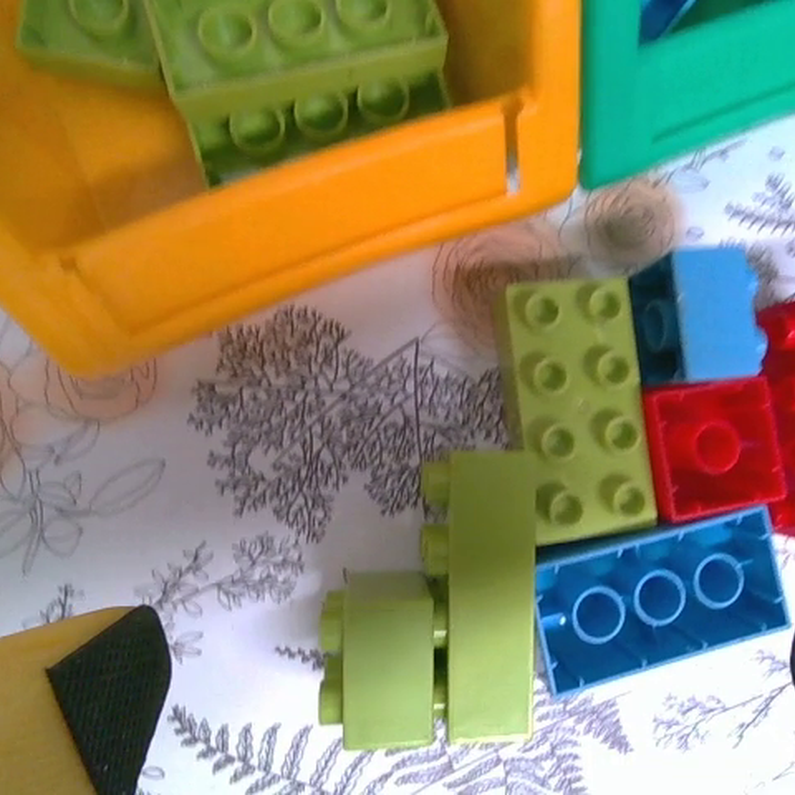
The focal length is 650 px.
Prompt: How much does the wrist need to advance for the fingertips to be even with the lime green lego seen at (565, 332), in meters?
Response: Approximately 0.081 meters.

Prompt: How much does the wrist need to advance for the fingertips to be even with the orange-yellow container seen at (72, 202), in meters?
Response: Approximately 0.077 meters.

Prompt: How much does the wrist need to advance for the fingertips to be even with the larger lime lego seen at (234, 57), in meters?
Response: Approximately 0.093 meters.

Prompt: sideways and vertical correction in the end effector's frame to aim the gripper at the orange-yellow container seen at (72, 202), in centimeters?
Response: The gripper should go 9.0 centimeters left and 4.9 centimeters up.

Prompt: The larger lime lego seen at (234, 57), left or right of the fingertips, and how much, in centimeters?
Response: Should be 5.4 centimeters left.

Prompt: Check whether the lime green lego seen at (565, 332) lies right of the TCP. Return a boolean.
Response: true

